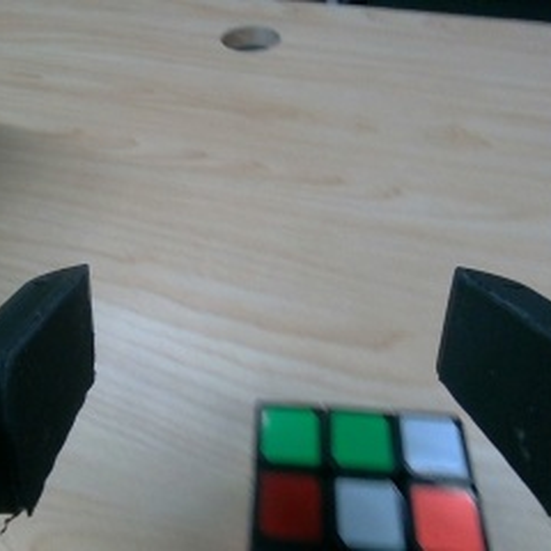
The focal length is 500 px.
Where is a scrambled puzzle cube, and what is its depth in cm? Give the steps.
Location: (366, 487)
Opposite edges: (255, 477), (471, 477)
Size in the image = 471 - 255 = 216 px
Real size ≈ 5.4 cm
Depth = focal length × real size / size in the image = 500 × 5.4 / 216 = 12.5 cm
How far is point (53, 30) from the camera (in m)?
0.450
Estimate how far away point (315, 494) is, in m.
0.123
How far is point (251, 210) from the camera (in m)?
0.277
